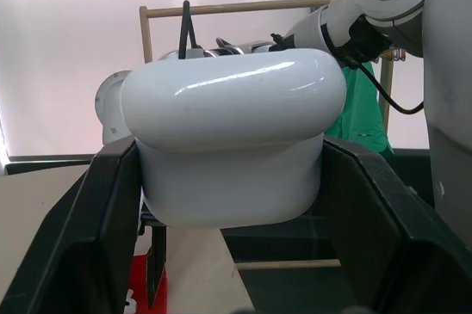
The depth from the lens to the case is eight centimetres.
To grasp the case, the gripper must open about five centimetres.
